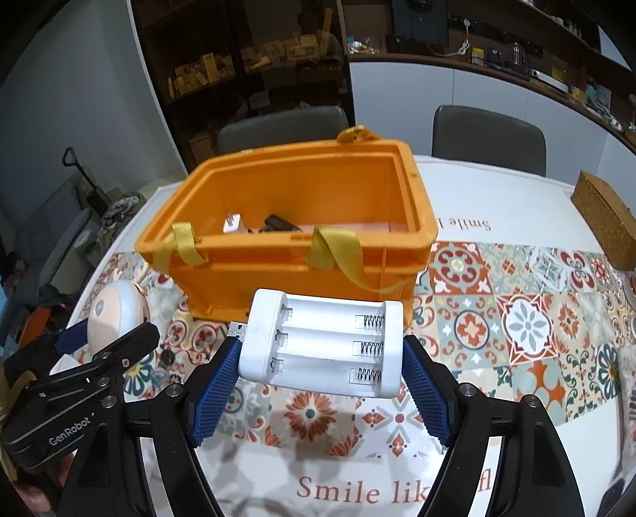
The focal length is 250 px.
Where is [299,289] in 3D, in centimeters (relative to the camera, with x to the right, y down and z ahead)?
(-1.8, 3.0, 23.8)

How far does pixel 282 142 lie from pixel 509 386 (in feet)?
2.304

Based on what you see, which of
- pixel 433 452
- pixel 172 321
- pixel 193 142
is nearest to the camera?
pixel 433 452

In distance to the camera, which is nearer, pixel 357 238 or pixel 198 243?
pixel 357 238

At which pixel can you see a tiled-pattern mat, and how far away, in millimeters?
[518, 312], 248 millimeters

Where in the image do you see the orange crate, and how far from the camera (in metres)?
(244, 255), 0.200 metres

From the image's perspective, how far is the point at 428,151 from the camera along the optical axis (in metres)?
0.891

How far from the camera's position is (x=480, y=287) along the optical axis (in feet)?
0.938

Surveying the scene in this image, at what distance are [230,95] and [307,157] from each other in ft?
4.725

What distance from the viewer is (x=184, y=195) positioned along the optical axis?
0.950 feet

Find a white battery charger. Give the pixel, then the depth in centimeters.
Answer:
(323, 340), 11.1 centimeters

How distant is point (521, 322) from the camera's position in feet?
0.778

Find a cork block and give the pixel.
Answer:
[607,223]

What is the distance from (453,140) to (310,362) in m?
0.628

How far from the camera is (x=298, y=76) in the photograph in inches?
45.00

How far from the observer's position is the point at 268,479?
172 mm

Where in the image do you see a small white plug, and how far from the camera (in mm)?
(232,223), 355 mm

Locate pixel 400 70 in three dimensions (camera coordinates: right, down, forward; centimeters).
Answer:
(28.9, -67.5, 66.4)

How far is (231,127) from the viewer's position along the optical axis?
60.9 centimetres

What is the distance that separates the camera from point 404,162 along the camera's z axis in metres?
0.241

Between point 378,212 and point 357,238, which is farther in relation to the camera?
point 378,212

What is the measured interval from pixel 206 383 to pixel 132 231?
2.211ft
